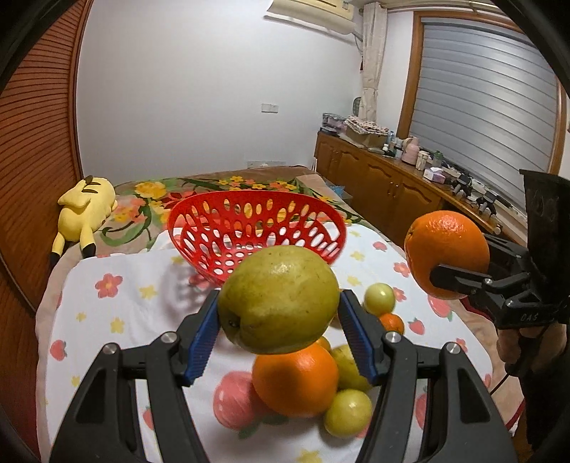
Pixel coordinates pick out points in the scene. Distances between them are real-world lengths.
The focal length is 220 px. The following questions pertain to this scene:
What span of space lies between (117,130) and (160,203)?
3.972 ft

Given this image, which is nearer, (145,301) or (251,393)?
(251,393)

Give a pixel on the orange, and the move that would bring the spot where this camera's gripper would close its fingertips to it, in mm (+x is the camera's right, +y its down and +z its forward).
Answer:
(447,254), offset (125, -21, 1)

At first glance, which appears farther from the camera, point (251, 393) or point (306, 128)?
point (306, 128)

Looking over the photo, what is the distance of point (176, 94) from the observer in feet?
4.763

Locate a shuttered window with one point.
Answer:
(488,107)

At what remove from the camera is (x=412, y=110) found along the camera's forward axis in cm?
153.2

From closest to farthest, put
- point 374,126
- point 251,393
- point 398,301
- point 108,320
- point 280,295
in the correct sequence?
point 280,295 < point 251,393 < point 108,320 < point 398,301 < point 374,126

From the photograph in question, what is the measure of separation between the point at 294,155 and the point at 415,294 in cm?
219.6

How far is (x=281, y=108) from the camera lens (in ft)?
6.273

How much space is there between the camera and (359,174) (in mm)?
1766

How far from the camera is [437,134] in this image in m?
1.390

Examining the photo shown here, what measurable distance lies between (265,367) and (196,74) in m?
2.098

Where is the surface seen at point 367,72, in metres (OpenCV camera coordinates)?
(0.840, -1.635, 1.618)

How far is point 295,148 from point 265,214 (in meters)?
2.069

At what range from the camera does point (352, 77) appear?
1.905m

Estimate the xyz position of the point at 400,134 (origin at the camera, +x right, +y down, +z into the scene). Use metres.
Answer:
(1.101, -0.954, 1.680)

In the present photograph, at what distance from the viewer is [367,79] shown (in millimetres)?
1657

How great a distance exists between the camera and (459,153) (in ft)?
4.097
